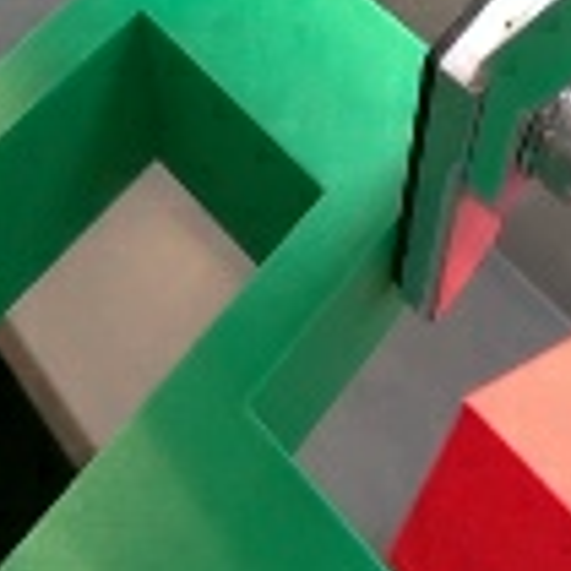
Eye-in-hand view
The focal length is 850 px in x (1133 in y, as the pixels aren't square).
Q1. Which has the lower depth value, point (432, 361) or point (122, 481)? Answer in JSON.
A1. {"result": "point (122, 481)"}

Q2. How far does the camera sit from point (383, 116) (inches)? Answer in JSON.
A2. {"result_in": 5.4}

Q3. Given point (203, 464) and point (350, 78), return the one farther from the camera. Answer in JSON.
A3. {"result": "point (350, 78)"}

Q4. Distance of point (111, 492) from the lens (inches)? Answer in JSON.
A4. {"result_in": 4.3}

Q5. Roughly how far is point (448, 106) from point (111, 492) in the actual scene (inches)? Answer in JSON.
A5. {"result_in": 2.3}

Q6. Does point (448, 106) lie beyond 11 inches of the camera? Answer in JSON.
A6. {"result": false}

